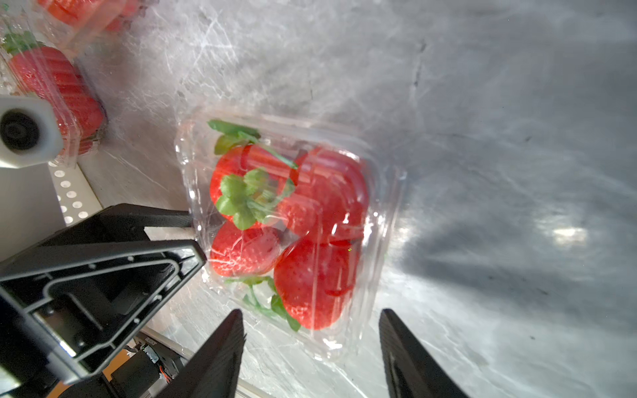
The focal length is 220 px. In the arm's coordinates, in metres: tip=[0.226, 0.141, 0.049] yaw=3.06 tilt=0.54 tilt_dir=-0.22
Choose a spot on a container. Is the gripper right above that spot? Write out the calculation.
Container: at (76, 108)
Where the gripper would land: (316, 316)
Offset right in the picture ≈ -0.253 m
Offset up in the picture ≈ 0.071 m
Picture right, in the arm's axes = (cos(yaw), sin(yaw)) = (cos(3.06), sin(3.06)) = (-0.997, 0.082)
Picture up, in the arm's axes = (-sin(yaw), cos(yaw)) = (-0.082, -0.997)
Move = offset right * picture right + offset up * picture up = -0.253 * (-0.997, 0.082) + 0.071 * (-0.082, -0.997) = (0.246, -0.092) m
Goal = tip + move = (0.226, 0.141) + (0.246, -0.092) = (0.472, 0.049) m
Length of the move = sqrt(0.246^2 + (-0.092)^2) = 0.263 m
Lined up (within 0.02 m)? 0.263 >= 0.02, so no
